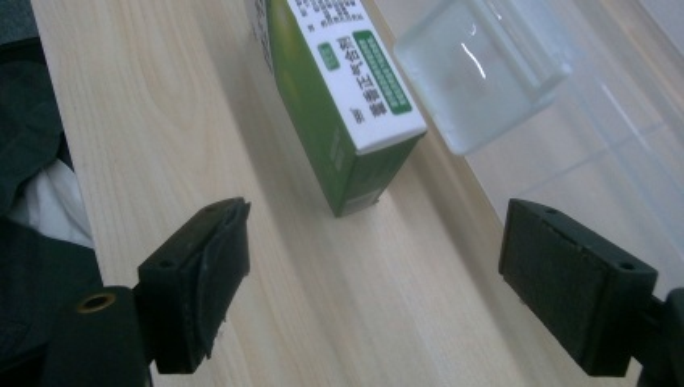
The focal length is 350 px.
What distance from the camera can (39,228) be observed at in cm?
24.4

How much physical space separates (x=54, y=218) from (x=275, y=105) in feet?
0.58

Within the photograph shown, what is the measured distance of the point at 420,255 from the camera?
20.1cm

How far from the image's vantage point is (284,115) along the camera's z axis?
0.710 feet

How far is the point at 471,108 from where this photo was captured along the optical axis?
0.519 ft

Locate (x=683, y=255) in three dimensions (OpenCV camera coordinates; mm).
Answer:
(219, 40, 224)

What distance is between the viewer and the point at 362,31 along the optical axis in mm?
126

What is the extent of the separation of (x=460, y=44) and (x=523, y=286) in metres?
0.12

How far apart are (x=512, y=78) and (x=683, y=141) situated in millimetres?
206

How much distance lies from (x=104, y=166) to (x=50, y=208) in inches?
3.76

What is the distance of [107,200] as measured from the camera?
18.7 centimetres

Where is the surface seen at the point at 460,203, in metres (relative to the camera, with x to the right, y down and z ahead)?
(0.073, 0.007, 0.214)

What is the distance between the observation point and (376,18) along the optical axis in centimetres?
24.9

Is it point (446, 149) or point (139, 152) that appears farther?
point (446, 149)

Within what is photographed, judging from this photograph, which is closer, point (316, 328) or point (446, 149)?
point (316, 328)

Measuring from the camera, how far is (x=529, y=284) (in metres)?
0.09

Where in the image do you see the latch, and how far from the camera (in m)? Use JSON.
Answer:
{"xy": [476, 73], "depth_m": 0.157}

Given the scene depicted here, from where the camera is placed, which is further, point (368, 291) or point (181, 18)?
point (181, 18)
